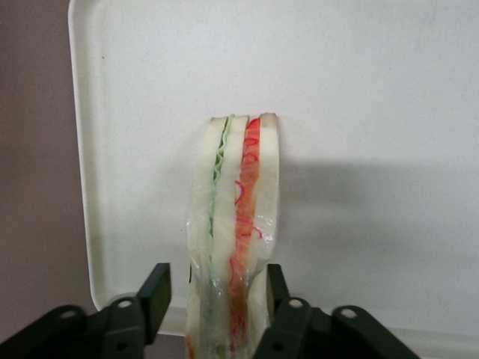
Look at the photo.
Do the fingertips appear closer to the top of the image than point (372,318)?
yes
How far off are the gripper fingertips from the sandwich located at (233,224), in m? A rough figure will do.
0.03 metres
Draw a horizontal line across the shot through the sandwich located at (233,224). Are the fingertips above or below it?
below
